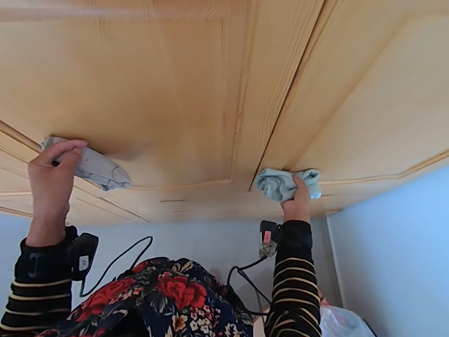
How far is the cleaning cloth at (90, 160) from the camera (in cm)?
41.3
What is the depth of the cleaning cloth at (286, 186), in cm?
57.1
